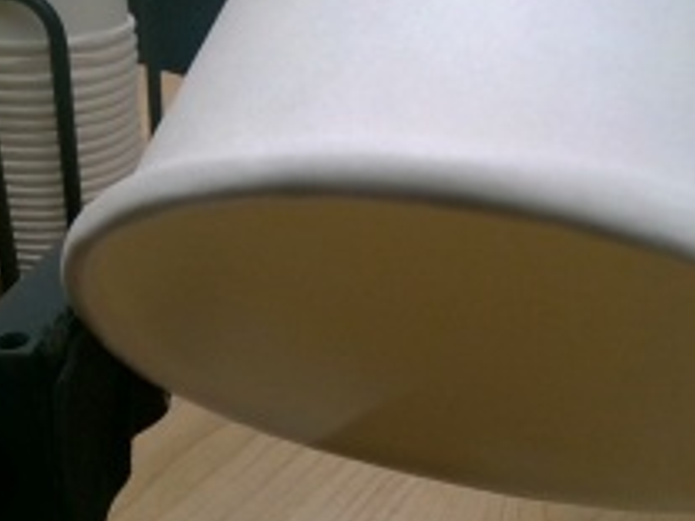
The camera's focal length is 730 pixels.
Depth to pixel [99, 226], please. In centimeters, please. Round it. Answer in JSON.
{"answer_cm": 6}
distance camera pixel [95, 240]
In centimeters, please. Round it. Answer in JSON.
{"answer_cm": 6}
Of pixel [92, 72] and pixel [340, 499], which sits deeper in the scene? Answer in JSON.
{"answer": "pixel [92, 72]"}
